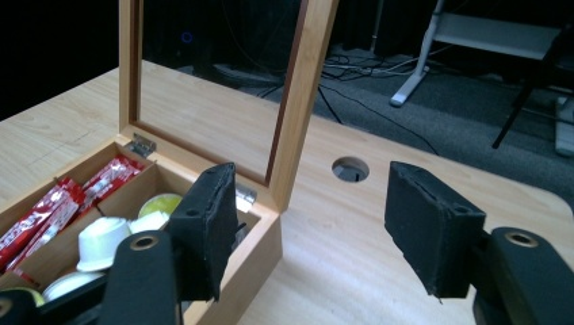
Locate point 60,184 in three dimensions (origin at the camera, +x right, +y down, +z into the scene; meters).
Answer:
(-0.226, 0.022, 0.292)

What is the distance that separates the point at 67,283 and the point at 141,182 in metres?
0.11

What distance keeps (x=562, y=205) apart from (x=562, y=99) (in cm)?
175.8

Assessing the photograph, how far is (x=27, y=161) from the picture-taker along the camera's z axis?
421 millimetres

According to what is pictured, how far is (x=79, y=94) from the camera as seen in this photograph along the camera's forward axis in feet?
1.81

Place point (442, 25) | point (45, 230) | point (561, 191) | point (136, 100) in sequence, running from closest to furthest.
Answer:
point (45, 230), point (136, 100), point (561, 191), point (442, 25)

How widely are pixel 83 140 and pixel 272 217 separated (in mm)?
371

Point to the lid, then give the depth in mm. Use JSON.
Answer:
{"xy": [293, 99], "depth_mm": 228}

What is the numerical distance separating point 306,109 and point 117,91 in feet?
1.58

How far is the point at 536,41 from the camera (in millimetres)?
1443

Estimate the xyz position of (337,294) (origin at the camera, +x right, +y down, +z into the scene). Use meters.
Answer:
(0.049, 0.126, 0.280)

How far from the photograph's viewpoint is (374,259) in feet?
1.00

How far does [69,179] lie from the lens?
0.30 m

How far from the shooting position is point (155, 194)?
0.32m

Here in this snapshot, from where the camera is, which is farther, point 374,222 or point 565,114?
point 565,114

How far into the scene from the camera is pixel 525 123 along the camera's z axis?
4.890ft

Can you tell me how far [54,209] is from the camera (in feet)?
0.91
